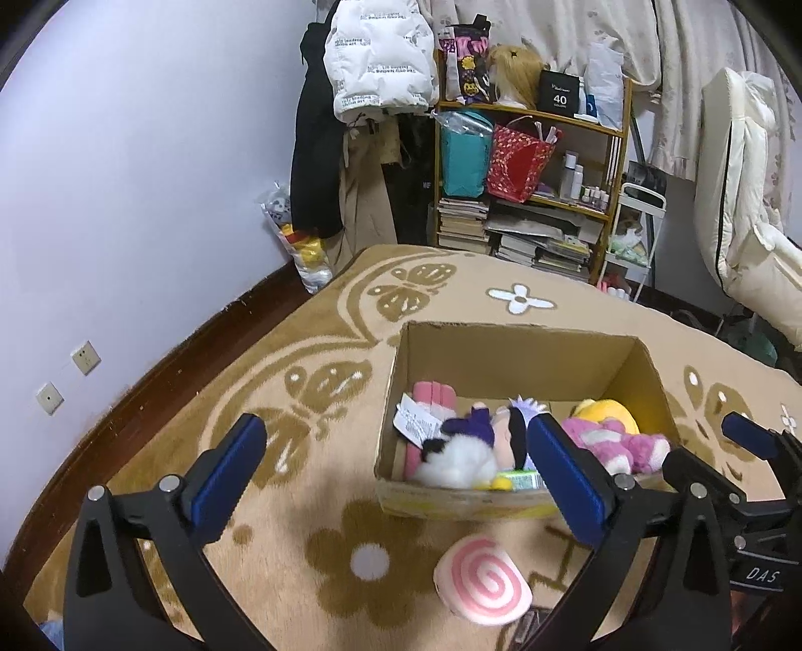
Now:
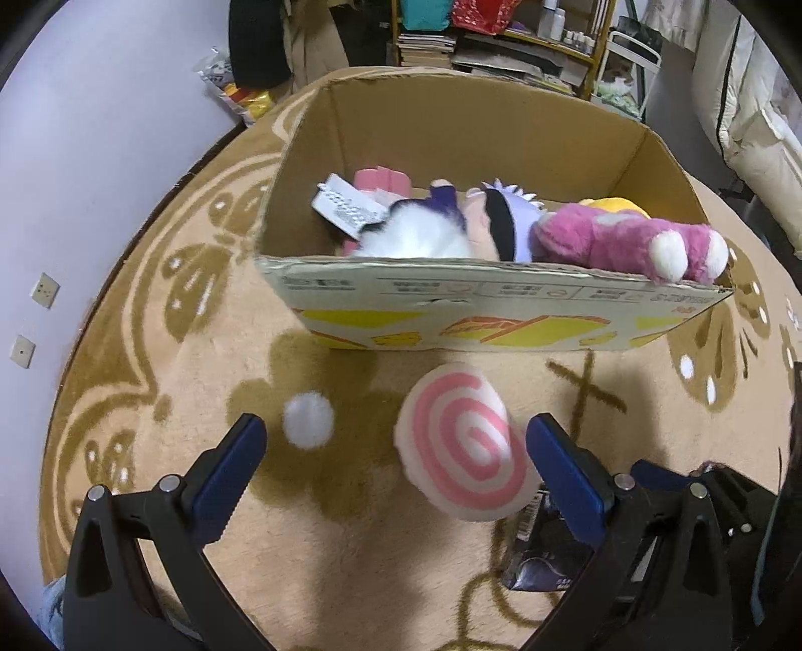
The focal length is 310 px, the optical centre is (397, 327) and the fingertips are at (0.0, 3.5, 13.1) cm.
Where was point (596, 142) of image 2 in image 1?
[596, 358]
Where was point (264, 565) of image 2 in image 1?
out of view
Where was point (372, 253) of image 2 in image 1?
[436, 470]
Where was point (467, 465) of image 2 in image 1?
[484, 593]
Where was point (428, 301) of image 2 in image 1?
[468, 502]
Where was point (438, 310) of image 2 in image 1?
[473, 505]
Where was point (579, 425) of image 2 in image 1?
[566, 567]
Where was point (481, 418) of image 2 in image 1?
[495, 565]
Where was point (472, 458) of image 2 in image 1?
[487, 589]
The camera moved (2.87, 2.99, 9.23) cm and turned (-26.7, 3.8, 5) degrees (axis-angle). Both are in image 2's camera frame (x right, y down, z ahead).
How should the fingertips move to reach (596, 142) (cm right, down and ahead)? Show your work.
In image 1: (596, 358)
Lens distortion: too large to triangulate
Depth: about 16.6 cm
Right of the camera: about 15.1 cm
Down from the camera: about -13.9 cm
Offset = (right, down, depth) - fingertips = (15.1, -13.9, 16.6) - (0.0, 3.5, 13.1) = (15.1, -17.4, 3.5) cm
Between the fingers? no
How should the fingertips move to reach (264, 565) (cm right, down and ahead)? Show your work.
In image 1: out of view, so can't triangulate
Depth: about 14.0 cm
Right of the camera: about -8.4 cm
Down from the camera: about 15.2 cm
Offset = (right, down, depth) - fingertips = (-8.4, 15.2, 14.0) - (0.0, 3.5, 13.1) = (-8.4, 11.7, 0.9) cm
Between the fingers? no
